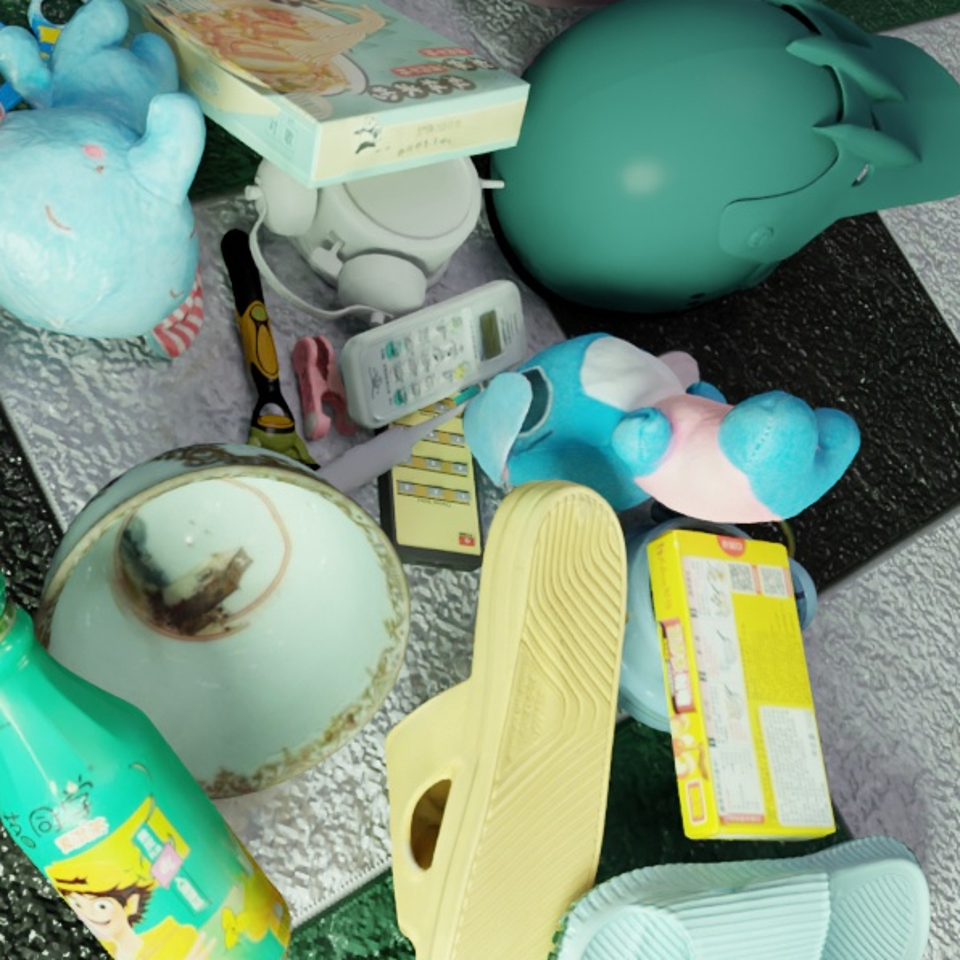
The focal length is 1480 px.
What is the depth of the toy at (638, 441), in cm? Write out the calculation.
Edge pixels: (480, 391), (840, 477)
Real size across the line of sight ≈ 19.8 cm
Size in the image = √((840 − 480)² + (477 − 391)²) = 370 px
Depth = focal length × real size ÷ size in the image = 1480 × 19.8 ÷ 370 = 79.2 cm
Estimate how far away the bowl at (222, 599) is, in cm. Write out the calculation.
Edge pixels: (103, 487), (364, 723)
Real size across the line of sight ≈ 15.5 cm
Size in the image = √((364 − 103)² + (723 − 487)²) = 352 px
Depth = focal length × real size ÷ size in the image = 1480 × 15.5 ÷ 352 = 65.2 cm
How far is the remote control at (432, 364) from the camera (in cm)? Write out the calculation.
Edge pixels: (345, 391), (524, 318)
Real size across the line of sight ≈ 10.5 cm
Size in the image = √((524 − 345)² + (391 − 318)²) = 193 px
Depth = focal length × real size ÷ size in the image = 1480 × 10.5 ÷ 193 = 80.5 cm
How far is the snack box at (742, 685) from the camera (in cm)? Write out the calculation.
Edge pixels: (712, 531), (759, 840)
Real size across the line of sight ≈ 15.8 cm
Size in the image = √((759 − 712)² + (840 − 531)²) = 313 px
Depth = focal length × real size ÷ size in the image = 1480 × 15.8 ÷ 313 = 74.7 cm
